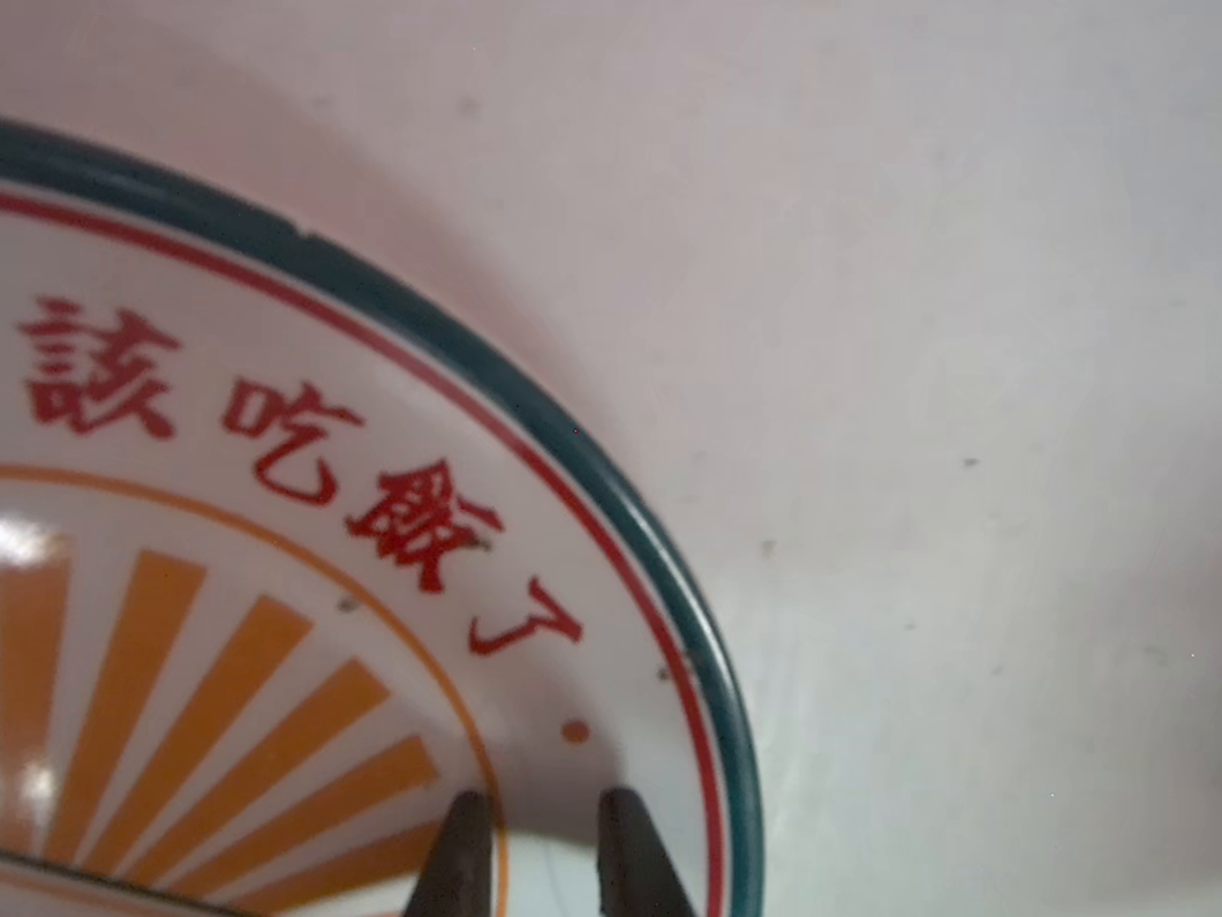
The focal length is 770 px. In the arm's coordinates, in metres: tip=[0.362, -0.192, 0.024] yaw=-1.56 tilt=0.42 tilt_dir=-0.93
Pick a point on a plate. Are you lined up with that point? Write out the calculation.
Plate: at (34, 679)
Where the gripper would land: (531, 805)
Offset right in the picture ≈ -0.053 m
Offset up in the picture ≈ 0.027 m
Picture right, in the arm's axes = (cos(yaw), sin(yaw)) = (cos(-1.56), sin(-1.56)) = (0.011, -1.000)
Picture up, in the arm's axes = (-sin(yaw), cos(yaw)) = (1.000, 0.011)
Move = offset right × picture right + offset up × picture up = -0.053 × (0.011, -1.000) + 0.027 × (1.000, 0.011) = (0.026, 0.053) m
Goal = tip + move = (0.362, -0.192) + (0.026, 0.053) = (0.388, -0.139) m
Length of the move = √(0.026² + 0.053²) = 0.059 m
Lined up (within 0.02 m)? 0.059 ≥ 0.02, so no
